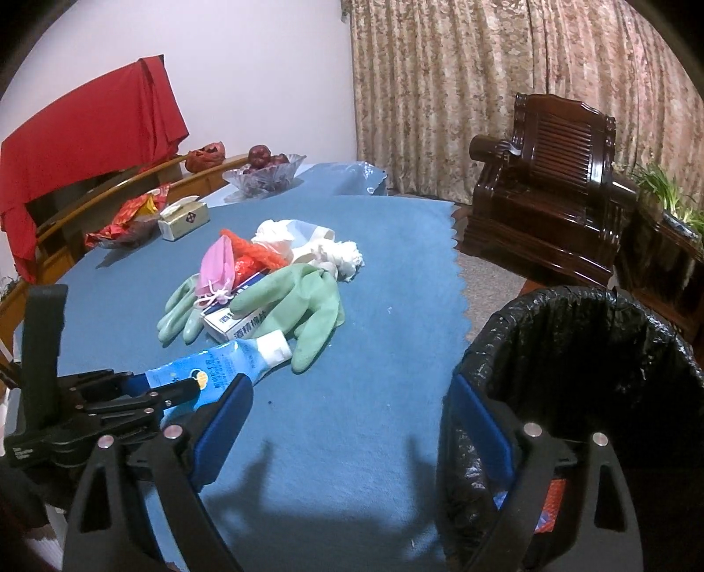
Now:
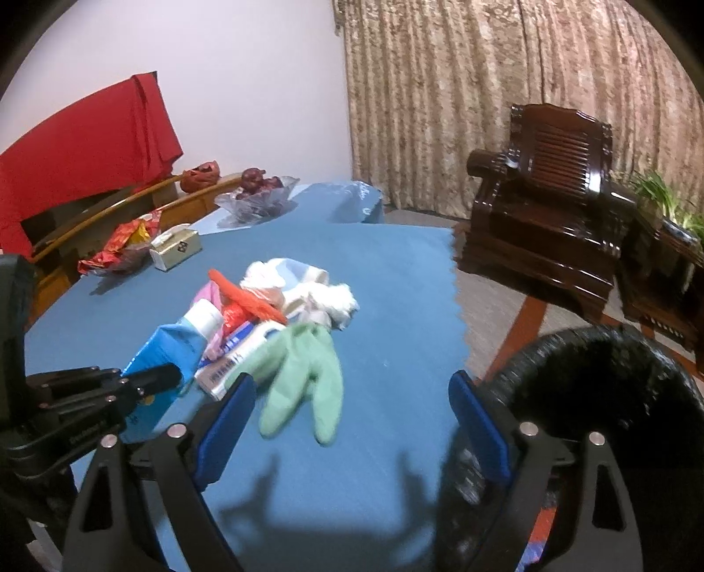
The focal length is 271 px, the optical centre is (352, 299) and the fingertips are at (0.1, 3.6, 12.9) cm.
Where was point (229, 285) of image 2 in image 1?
[240, 240]
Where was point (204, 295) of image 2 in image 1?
[216, 250]
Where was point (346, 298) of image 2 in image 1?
[353, 253]
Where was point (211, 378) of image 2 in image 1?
[221, 319]
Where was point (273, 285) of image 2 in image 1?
[283, 239]
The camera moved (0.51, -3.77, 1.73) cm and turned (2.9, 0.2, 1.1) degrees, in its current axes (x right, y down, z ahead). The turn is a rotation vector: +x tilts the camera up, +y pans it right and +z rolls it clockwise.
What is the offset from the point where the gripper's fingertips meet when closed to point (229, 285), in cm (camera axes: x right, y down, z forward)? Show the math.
Same point in image 1: (240, 240)
Lens distortion: too large to triangulate
Estimated depth ≈ 29.9 cm
Right of the camera ≈ -14.6 cm
Down from the camera ≈ -1.7 cm
Offset = (right, down, depth) - fingertips = (-14.6, -1.7, 29.9) - (0.1, 3.6, 12.9) = (-14.7, -5.3, 17.0) cm
Between the fingers? no
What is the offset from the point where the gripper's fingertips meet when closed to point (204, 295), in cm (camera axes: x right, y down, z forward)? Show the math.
Same point in image 1: (216, 250)
Lens distortion: too large to triangulate
Estimated depth ≈ 26.4 cm
Right of the camera ≈ -16.1 cm
Down from the camera ≈ -0.5 cm
Offset = (right, down, depth) - fingertips = (-16.1, -0.5, 26.4) - (0.1, 3.6, 12.9) = (-16.2, -4.1, 13.5) cm
Between the fingers? no
